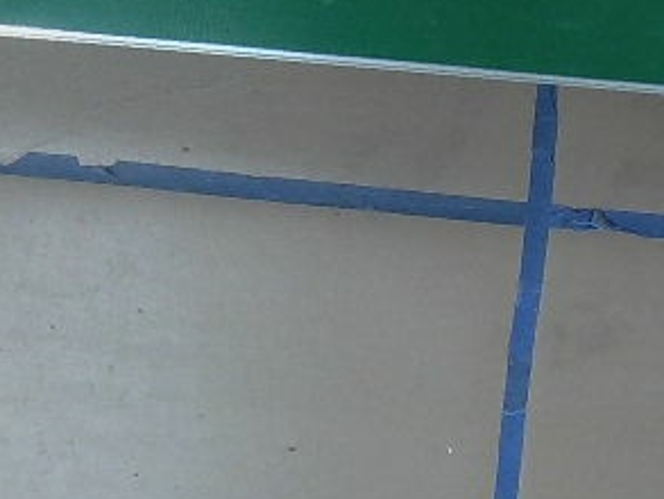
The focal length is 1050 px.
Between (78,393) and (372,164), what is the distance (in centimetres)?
15.9

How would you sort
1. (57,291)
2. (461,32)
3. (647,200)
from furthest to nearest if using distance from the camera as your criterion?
(57,291), (647,200), (461,32)

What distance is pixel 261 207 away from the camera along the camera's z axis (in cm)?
44.8

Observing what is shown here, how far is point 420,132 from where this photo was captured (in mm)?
438

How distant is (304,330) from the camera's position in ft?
1.476

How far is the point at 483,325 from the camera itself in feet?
1.446

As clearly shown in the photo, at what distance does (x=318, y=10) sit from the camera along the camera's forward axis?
367mm

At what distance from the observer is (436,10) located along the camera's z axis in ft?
1.189

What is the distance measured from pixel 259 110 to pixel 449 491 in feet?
0.589

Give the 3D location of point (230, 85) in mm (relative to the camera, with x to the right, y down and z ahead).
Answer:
(-41, -67, 445)

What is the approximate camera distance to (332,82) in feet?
1.445

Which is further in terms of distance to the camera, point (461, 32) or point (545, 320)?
point (545, 320)

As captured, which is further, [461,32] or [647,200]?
[647,200]

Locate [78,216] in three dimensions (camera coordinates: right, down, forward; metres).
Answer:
(-0.104, -0.013, 0.457)

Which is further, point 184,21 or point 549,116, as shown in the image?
point 549,116

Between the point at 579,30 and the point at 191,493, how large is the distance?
253 mm

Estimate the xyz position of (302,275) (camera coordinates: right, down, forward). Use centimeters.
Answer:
(-1.2, 1.1, 44.8)

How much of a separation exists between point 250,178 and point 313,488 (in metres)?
0.135

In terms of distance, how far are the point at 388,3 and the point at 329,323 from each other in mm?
143

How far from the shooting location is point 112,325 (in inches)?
18.07

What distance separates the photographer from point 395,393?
447 millimetres

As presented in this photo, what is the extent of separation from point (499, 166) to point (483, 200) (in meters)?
0.015

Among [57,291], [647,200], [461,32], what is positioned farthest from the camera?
[57,291]
